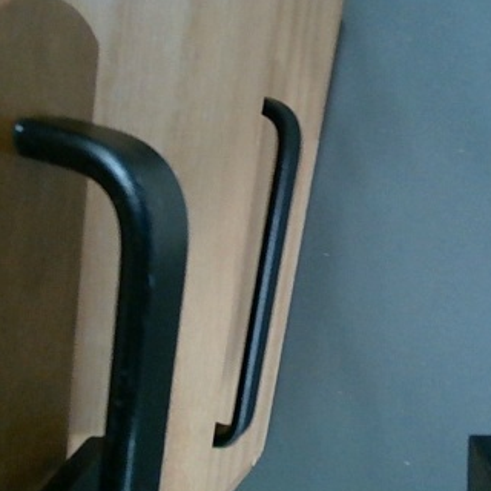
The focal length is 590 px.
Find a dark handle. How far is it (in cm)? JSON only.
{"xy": [281, 117], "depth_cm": 24.8}
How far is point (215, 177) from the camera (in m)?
0.220
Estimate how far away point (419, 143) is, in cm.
36.4
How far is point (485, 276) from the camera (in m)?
0.367
